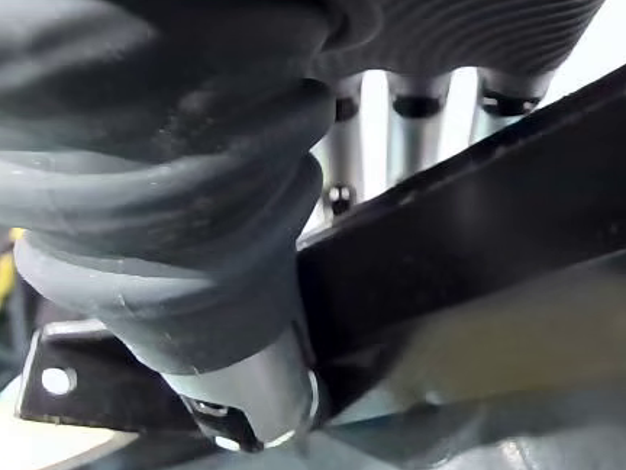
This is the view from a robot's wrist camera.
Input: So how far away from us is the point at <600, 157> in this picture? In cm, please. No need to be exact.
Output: Roughly 8 centimeters.
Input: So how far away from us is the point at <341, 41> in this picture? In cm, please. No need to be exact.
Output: Roughly 7 centimeters.
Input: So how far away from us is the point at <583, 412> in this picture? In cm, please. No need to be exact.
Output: Roughly 11 centimeters.
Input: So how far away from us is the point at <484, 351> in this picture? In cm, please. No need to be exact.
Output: Roughly 11 centimeters.
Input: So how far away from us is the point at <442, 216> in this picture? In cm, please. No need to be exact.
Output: Roughly 10 centimeters.
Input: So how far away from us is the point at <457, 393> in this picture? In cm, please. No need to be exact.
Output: Roughly 12 centimeters.
